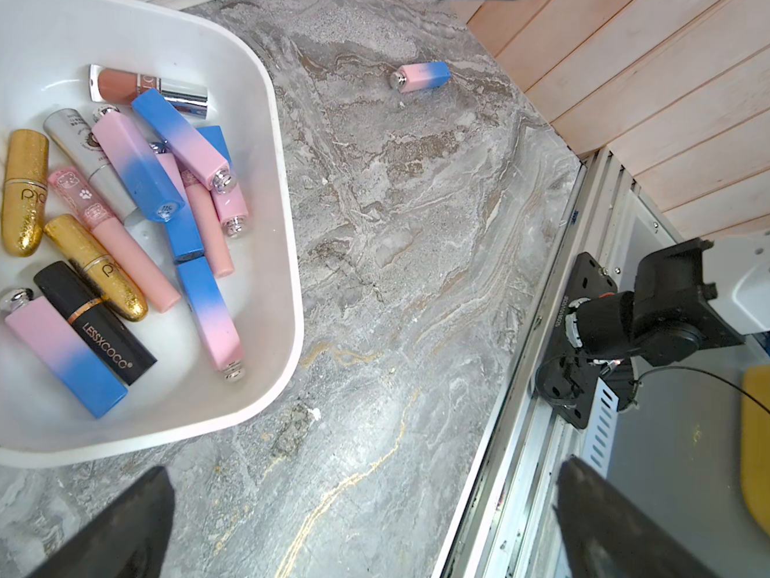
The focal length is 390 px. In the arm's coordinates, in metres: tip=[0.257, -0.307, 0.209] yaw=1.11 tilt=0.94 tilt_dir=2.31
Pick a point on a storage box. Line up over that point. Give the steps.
Storage box: at (33, 31)
Where the gripper would land: (233, 444)
Offset right in the image ~ -0.147 m
Offset up in the image ~ 0.213 m
Image right, in the arm's axes = (cos(yaw), sin(yaw)) = (cos(1.11), sin(1.11)) = (0.445, 0.896)
Image up, in the arm's axes = (-sin(yaw), cos(yaw)) = (-0.896, 0.445)
Move = offset right * image right + offset up * image up = -0.147 * (0.445, 0.896) + 0.213 * (-0.896, 0.445) = (-0.256, -0.037) m
Target = tip + move = (0.257, -0.307) + (-0.256, -0.037) = (0.001, -0.344) m
Length of the move = sqrt((-0.256)**2 + (-0.037)**2) = 0.259 m
Lined up already (within 0.02 m)? 0.259 >= 0.02, so no
